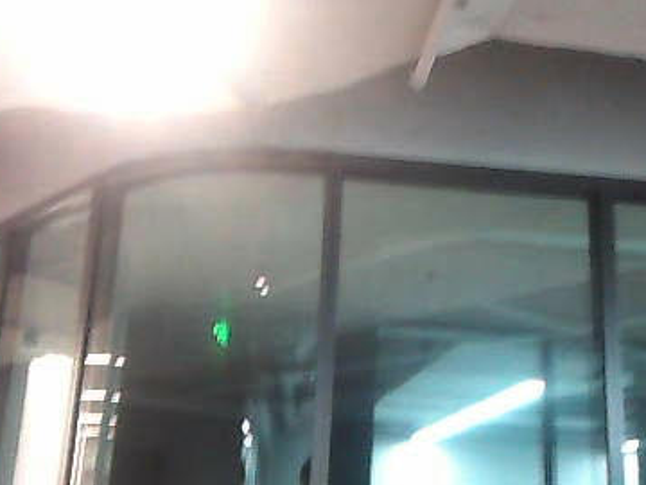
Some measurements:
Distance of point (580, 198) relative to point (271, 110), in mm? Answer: Straight line: 1080 mm.
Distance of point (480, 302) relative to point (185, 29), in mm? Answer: Straight line: 1259 mm.
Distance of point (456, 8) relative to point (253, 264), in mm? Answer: Straight line: 1119 mm.
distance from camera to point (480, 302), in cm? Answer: The camera is 265.9 cm from point (480, 302).
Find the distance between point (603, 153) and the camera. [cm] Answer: Point (603, 153) sits about 261.1 cm away.
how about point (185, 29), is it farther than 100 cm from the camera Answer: Yes.
